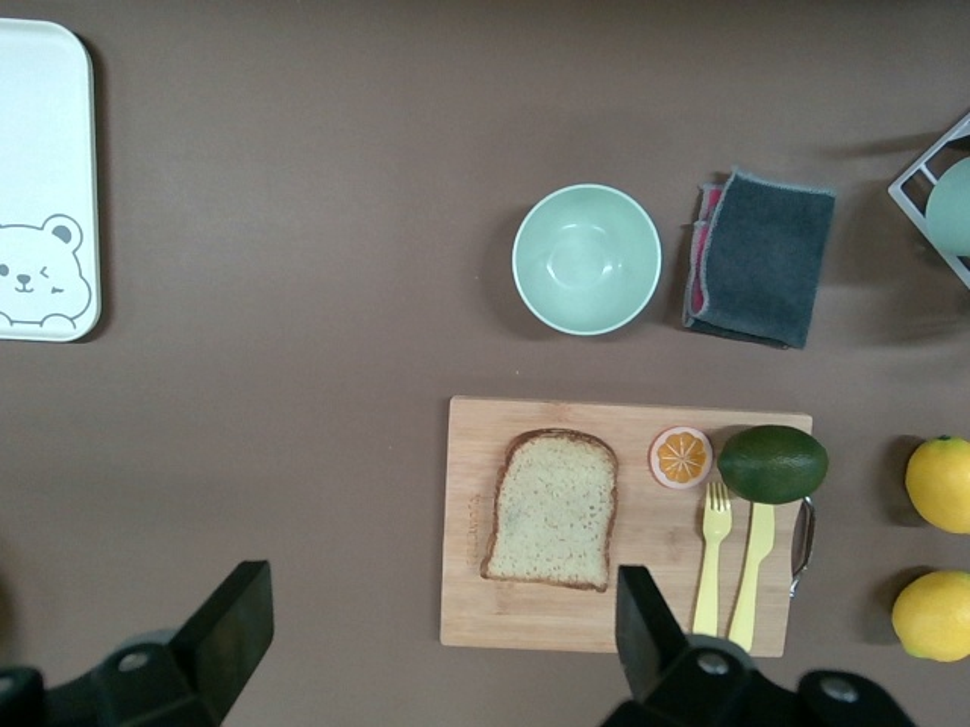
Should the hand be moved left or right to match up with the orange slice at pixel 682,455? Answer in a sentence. To bring the tool in line with the orange slice at pixel 682,455, nudge it right.
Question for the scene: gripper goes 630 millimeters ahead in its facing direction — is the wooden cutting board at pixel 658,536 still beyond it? no
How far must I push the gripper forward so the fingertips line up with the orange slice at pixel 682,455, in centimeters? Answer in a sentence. The gripper's remaining advance to be level with the orange slice at pixel 682,455 is 35.5 centimeters.
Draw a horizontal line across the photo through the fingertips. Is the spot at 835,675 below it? Yes.
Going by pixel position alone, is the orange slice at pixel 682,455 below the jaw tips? No.
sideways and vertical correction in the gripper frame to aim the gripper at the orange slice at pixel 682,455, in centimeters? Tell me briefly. Shift 18.8 centimeters to the right and 6.2 centimeters down.
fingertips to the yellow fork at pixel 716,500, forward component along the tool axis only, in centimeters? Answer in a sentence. Looking down the gripper's axis, the fingertips are behind the yellow fork at pixel 716,500 by 35.2 centimeters.
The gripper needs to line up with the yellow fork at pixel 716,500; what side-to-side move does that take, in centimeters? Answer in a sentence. The left/right displacement of the yellow fork at pixel 716,500 relative to the tool tip is 21.9 centimeters to the right.
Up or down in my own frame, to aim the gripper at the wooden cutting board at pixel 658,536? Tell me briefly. You'd move down.
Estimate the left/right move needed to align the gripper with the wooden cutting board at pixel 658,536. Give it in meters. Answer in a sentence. The side-to-side move that centers the gripper on the wooden cutting board at pixel 658,536 is 0.171 meters to the right.
